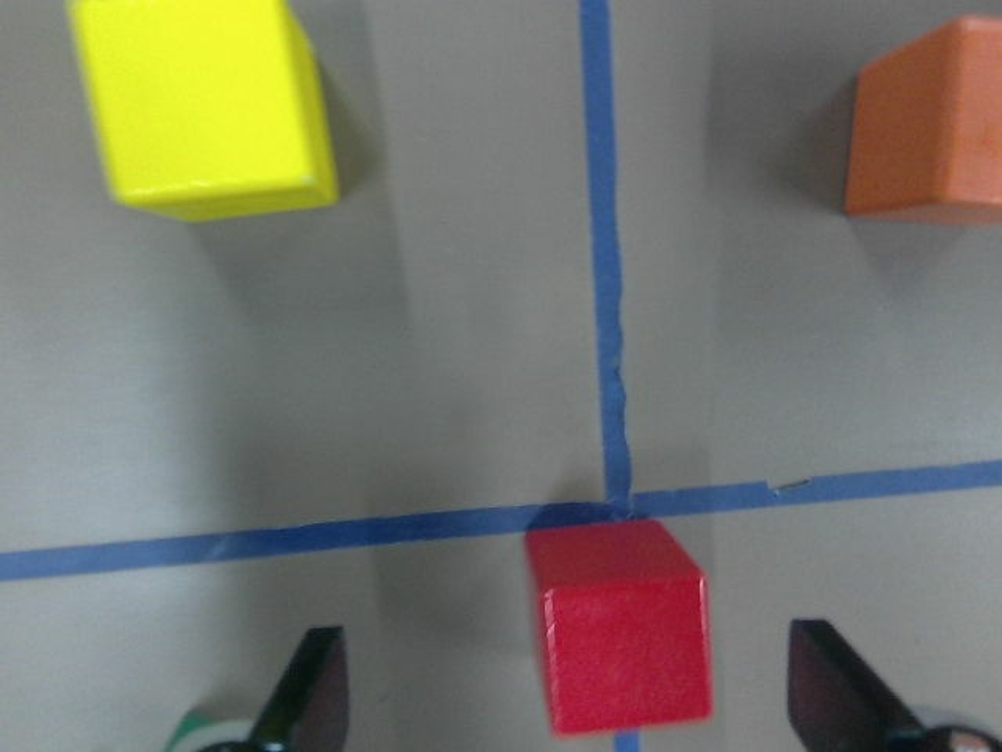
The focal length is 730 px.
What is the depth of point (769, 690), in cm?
27.1
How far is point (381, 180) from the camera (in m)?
0.231
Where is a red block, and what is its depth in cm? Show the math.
Location: (620, 594)
Opposite edges: (539, 635), (707, 613)
Size in the image = sqrt((707 - 539)**2 + (635 - 613)**2) = 169 px
Real size ~ 4.9 cm
Depth = focal length * real size / size in the image = 730 * 4.9 / 169 = 21.2 cm
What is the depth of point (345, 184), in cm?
23.0
